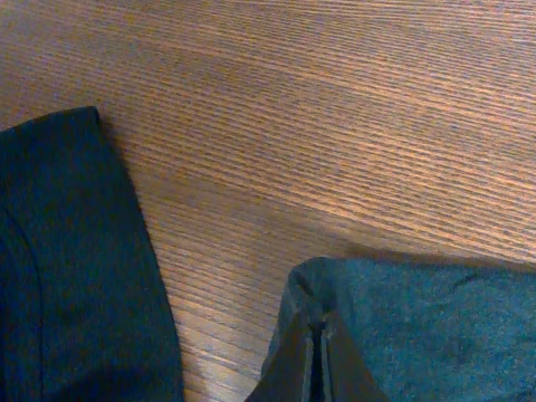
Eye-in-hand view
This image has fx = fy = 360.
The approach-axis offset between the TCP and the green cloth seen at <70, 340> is 4 centimetres.
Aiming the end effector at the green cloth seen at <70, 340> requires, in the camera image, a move down.
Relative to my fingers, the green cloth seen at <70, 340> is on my left.
